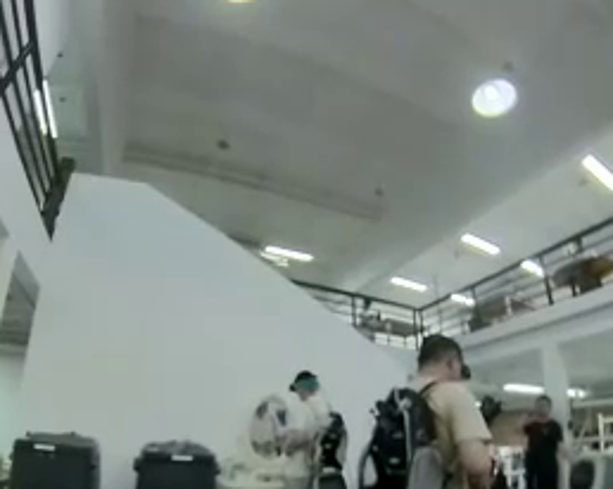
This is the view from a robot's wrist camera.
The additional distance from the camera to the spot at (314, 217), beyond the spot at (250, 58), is 3.0 m.
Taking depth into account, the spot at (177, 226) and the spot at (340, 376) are 2.3 m apart.
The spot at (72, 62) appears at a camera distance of 4.6 m.
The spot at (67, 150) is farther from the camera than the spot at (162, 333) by 2.6 m.
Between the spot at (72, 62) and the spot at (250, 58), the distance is 2.6 m.
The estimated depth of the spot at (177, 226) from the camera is 3.6 m.
